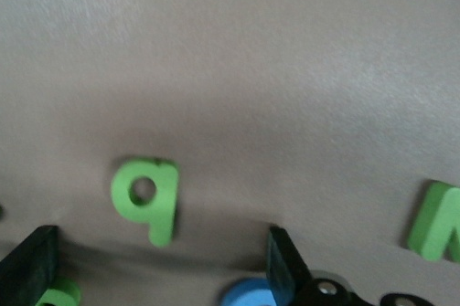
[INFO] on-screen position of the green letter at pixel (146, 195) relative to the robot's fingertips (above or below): above
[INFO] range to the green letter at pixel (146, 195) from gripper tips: 37 mm
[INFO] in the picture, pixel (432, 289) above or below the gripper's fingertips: below
